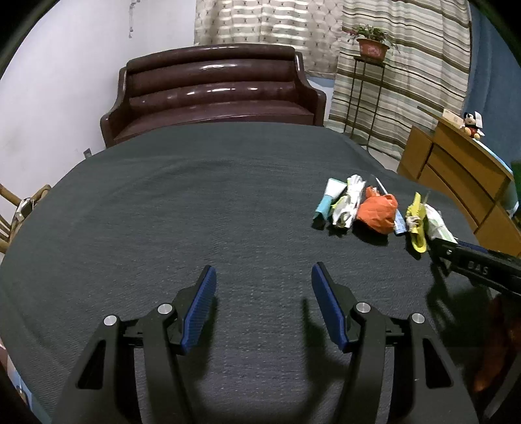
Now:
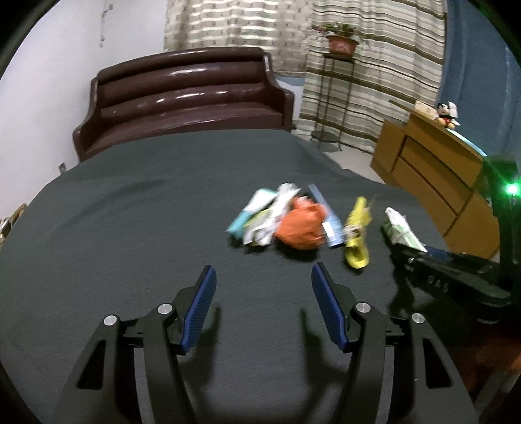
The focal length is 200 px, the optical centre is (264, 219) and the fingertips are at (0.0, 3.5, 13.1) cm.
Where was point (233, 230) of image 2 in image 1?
[320, 211]
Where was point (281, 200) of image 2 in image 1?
[354, 189]
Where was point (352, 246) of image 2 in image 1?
[415, 234]
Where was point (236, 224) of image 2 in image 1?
[321, 206]
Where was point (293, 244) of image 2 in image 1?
[374, 227]
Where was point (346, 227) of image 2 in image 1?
[408, 218]
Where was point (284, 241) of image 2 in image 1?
[367, 224]
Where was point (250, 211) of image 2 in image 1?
[330, 196]
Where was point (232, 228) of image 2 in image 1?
[319, 209]
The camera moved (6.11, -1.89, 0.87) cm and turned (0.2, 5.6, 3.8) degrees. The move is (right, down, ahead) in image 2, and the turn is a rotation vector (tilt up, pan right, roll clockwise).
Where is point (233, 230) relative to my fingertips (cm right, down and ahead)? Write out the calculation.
Match in image 1: (320, 211)
Lens distortion: small
With the camera's turn undone = (320, 211) rotated by (-0.2, -5.6, -3.8) degrees = (299, 209)
Disparity in x = 299 − 233 = 66 px
Pixels from centre = 299 − 264 = 35 px
Depth = (focal length × move right − pixels from centre × move ahead) / disparity = (200 × 6.11 − 35 × 0.87) / 66 = (1222 − 30.45) / 66 = 1191.55 / 66 = 18.1 cm
Right of the camera = (x − centre x) × depth / focal length = (233 − 264) × 18.1 / 200 = -2.8 cm
Down from the camera = (y − centre y) × depth / focal length = (230 − 219) × 18.1 / 200 = 1.0 cm
From the fingertips = (right, down, depth) − fingertips = (-2.8, 1.0, 18.1) − (0.0, 3.5, 13.1) = (-2.8, -2.5, 5.0) cm
Between the fingers? no
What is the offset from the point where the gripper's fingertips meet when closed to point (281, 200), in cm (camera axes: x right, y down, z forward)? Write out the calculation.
Match in image 1: (354, 189)
Lens distortion: too large to triangulate
Depth ≈ 21.0 cm
Right of the camera = (x − centre x) × depth / focal length = (281 − 264) × 21.0 / 200 = 1.8 cm
Down from the camera = (y − centre y) × depth / focal length = (200 − 219) × 21.0 / 200 = -2.0 cm
From the fingertips = (right, down, depth) − fingertips = (1.8, -2.0, 21.0) − (0.0, 3.5, 13.1) = (1.8, -5.5, 7.9) cm
Between the fingers? no
